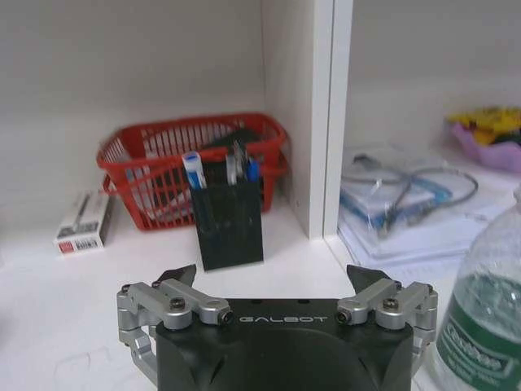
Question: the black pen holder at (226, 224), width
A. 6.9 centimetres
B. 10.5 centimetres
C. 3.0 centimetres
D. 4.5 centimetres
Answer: A.

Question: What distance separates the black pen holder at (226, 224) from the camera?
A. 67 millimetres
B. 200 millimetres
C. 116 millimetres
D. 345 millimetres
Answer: D.

